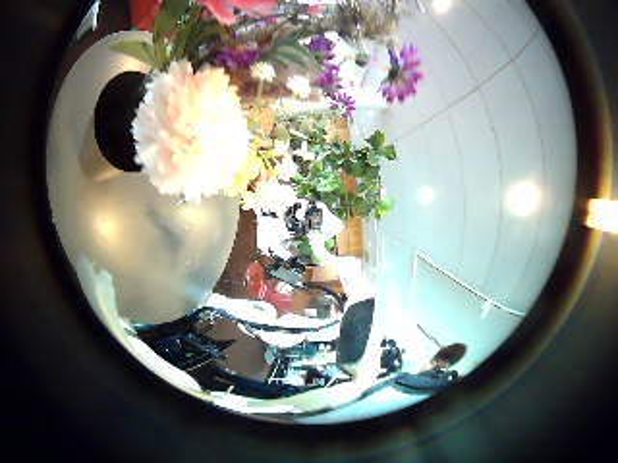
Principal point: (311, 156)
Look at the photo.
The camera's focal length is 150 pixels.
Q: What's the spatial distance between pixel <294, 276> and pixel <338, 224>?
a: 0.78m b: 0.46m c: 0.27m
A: c
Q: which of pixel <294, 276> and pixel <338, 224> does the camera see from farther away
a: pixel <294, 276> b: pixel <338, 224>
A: b
